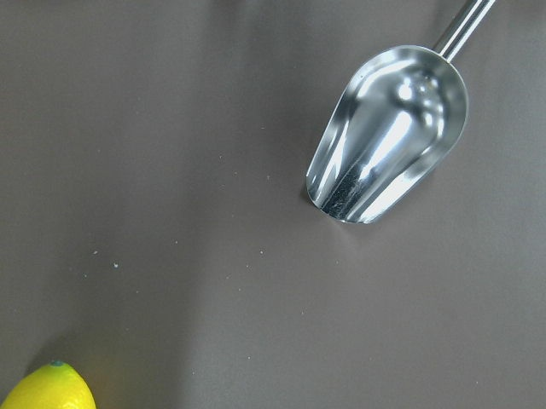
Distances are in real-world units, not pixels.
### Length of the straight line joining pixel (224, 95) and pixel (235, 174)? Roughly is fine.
7 cm

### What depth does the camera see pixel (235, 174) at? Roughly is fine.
33 cm

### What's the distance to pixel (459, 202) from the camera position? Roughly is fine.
34 cm

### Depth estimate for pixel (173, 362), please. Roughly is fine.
32 cm

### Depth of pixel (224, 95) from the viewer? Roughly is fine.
33 cm

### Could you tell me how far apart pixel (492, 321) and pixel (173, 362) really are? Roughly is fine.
27 cm

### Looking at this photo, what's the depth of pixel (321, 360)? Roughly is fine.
33 cm

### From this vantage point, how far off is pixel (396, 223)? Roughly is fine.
34 cm

